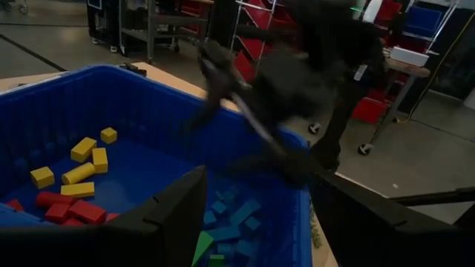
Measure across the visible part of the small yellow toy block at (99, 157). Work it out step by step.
Actual span ≈ 6.5 cm
Endpoints: (98, 148), (101, 173)
Span in the image = √((101 − 98)² + (173 − 148)²) = 25 px
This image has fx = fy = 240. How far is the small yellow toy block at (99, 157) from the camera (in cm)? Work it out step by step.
Depth = focal length × actual span / span in the image = 240 × 6.5 / 25 = 62.4 cm
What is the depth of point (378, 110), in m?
2.569
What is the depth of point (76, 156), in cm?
57.9
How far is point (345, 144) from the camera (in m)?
2.686
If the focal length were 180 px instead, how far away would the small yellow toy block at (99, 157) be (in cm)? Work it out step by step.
Depth = focal length × actual span / span in the image = 180 × 6.5 / 25 = 46.8 cm
